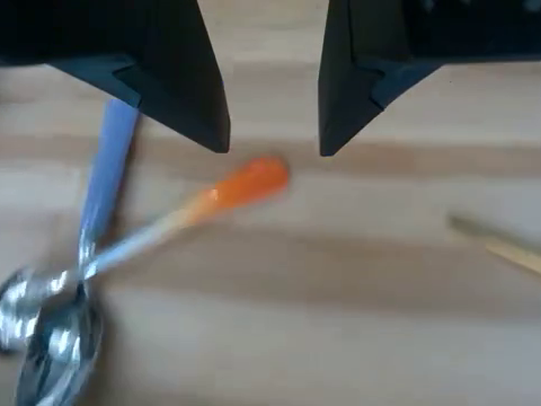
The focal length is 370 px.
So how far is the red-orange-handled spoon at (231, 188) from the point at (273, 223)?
approx. 27 mm
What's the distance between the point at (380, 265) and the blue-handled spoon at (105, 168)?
approx. 145 mm
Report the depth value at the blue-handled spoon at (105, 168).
approx. 194 mm
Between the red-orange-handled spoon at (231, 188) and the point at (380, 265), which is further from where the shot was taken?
the red-orange-handled spoon at (231, 188)
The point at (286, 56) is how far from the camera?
approx. 189 mm
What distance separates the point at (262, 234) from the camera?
approx. 166 mm
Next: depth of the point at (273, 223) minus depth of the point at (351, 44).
approx. 110 mm
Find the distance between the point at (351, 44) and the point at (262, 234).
approx. 118 mm
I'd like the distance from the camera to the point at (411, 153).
approx. 156 mm
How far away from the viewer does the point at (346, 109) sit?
approx. 73 mm
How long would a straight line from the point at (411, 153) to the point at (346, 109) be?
approx. 96 mm
